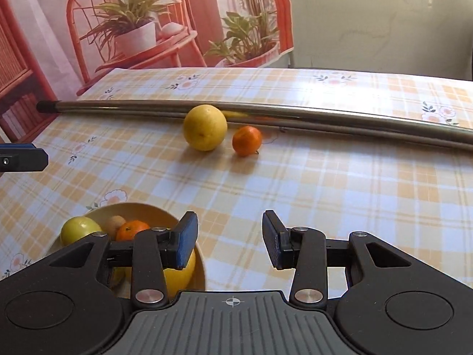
Question: Estimate how far from the lens the small orange at (247, 139) is. I need it in m. Roughly is fine. Digits only.
Answer: 0.31

Question: How far into the scene is the big yellow lemon at (204, 123), counting from the camera in m? Roughly is fine. Digits only.
Answer: 0.31

Question: How wide is the big yellow lemon at (204, 123), for grasping purposes in m? Roughly is fine. Digits only.
Answer: 0.05

Question: Can you estimate how wide the small orange at (247, 139) actually is in m? Roughly is fine. Digits only.
Answer: 0.03

Question: Depth to the long steel tube at (404, 129), please. I need it in m. Roughly is fine. Digits only.
Answer: 0.27

